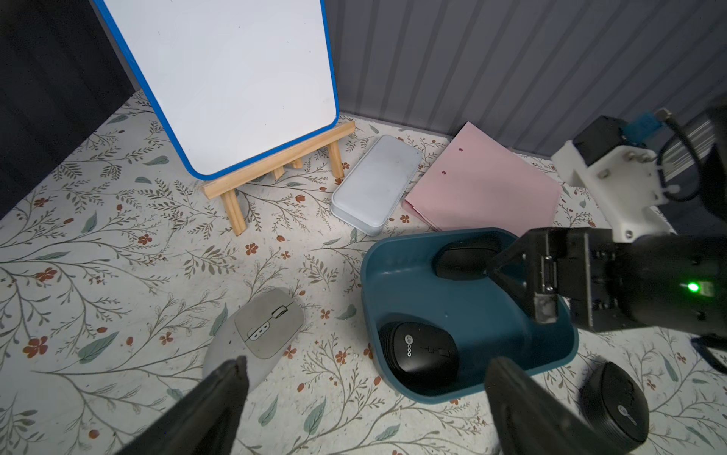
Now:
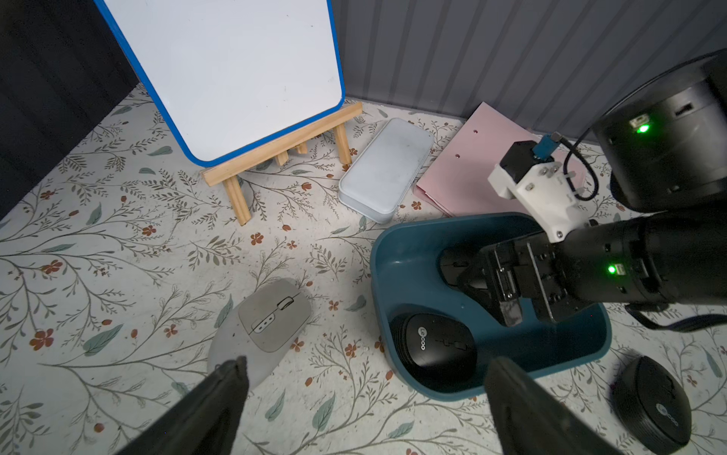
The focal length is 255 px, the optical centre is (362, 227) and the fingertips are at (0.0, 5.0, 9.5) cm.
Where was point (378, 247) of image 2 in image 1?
[369, 258]
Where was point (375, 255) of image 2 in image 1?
[366, 266]
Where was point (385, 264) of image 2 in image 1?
[375, 274]
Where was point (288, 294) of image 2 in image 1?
[282, 302]
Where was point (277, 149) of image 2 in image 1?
[276, 164]
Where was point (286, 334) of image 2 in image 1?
[279, 342]
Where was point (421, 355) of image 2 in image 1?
[408, 361]
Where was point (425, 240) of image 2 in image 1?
[414, 252]
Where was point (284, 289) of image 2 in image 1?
[278, 298]
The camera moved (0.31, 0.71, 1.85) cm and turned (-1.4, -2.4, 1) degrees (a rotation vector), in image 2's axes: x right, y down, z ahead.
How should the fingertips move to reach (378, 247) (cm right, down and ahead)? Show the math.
Same point in image 1: (369, 258)
Lens distortion: small
Without the rotation = (369, 258) rotated by (1.4, 2.4, -1) degrees = (380, 252)
Disparity in y = 252 - 247 = 5 px, too small to triangulate
Depth by eye ≈ 28.2 cm
Right of the camera = (x - centre x) * depth / focal length = (378 - 362) * 28.2 / 255 = 1.8 cm
Down from the camera = (y - centre y) * depth / focal length = (247 - 227) * 28.2 / 255 = 2.2 cm
Offset = (right, down, depth) - fingertips = (1.8, 2.2, 28.2) - (0.0, 5.0, 9.5) = (1.8, -2.8, 18.7) cm
Would closing now pinch that exact spot? no
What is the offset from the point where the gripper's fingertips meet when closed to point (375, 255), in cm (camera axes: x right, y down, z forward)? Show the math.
Same point in image 1: (366, 266)
Lens distortion: small
Without the rotation = (366, 266) rotated by (1.4, 2.4, -1) degrees = (377, 260)
Disparity in y = 260 - 255 = 5 px, too small to triangulate
Depth by eye ≈ 29.0 cm
Right of the camera ≈ 1.5 cm
Down from the camera ≈ 3.0 cm
Offset = (right, down, depth) - fingertips = (1.5, 3.0, 29.0) - (0.0, 5.0, 9.5) = (1.5, -2.0, 19.5) cm
Would closing now pinch that exact spot? no
